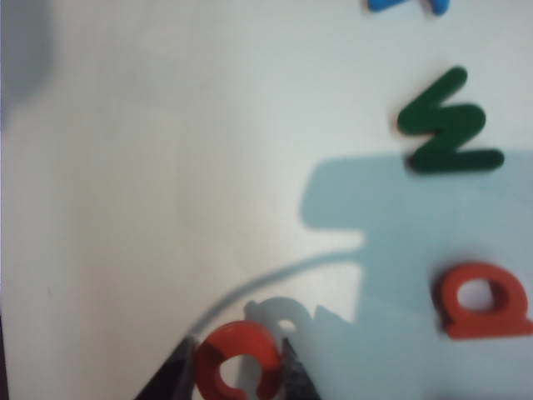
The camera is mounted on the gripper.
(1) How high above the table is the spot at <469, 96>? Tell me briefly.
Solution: It's 0 centimeters up.
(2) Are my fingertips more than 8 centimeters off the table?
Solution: no
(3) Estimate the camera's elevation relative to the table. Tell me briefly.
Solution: It's 13 centimeters up.
